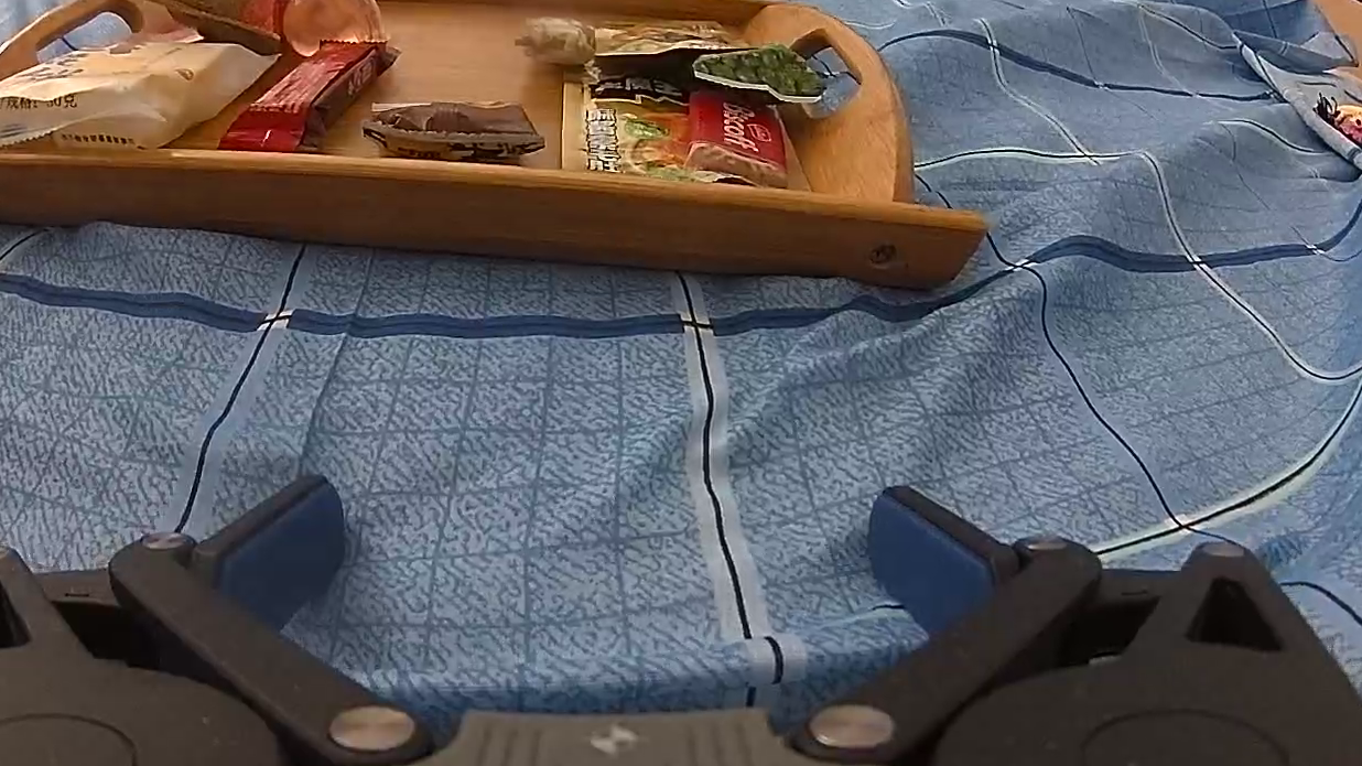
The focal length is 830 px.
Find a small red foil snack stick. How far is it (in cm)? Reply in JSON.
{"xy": [733, 137], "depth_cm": 27.2}
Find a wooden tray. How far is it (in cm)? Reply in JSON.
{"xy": [855, 222], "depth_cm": 22.1}
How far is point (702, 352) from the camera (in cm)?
20.2
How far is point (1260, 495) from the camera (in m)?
0.16
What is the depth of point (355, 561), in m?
0.14
